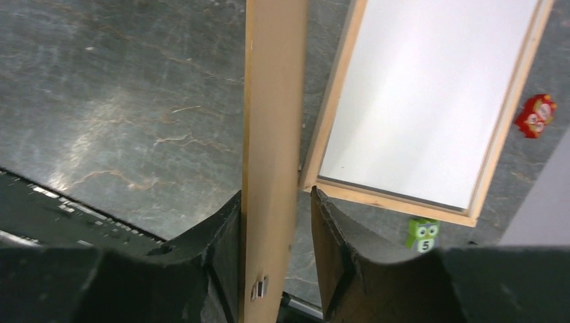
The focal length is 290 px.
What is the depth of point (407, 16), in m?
0.421
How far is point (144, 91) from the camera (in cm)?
34.2
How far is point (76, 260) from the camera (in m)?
0.033
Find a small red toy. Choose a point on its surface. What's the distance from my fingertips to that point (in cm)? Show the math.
Where the fingertips would meet: pixel (280, 195), depth ≈ 15.0 cm
Small red toy: pixel (536, 115), depth ≈ 50.3 cm
Ahead = object depth − fingertip depth = 50.3 − 15.0 = 35.3 cm
Right of the fingertips ≈ 44.3 cm
Down from the fingertips ≈ -9.9 cm
Distance = √(ahead² + right² + down²) = √(35.3² + 44.3² + (-9.9)²) = 57.5 cm
